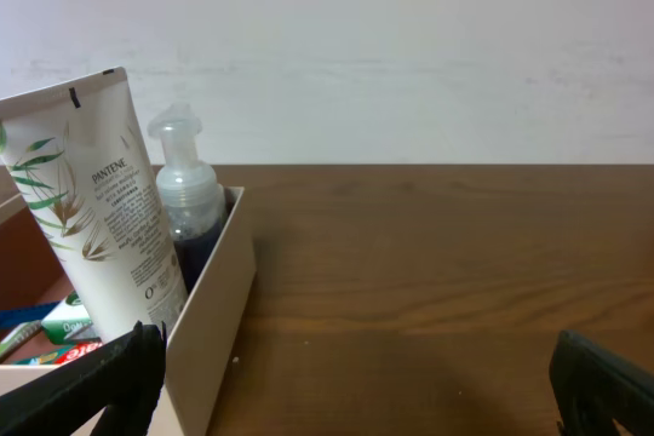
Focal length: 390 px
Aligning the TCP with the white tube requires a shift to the left.
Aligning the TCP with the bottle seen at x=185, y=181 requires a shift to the left.
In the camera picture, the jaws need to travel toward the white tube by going up.
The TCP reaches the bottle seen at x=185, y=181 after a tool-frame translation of 12.1 cm left, 2.1 cm down and 18.9 cm forward.
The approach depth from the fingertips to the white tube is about 8.9 cm.
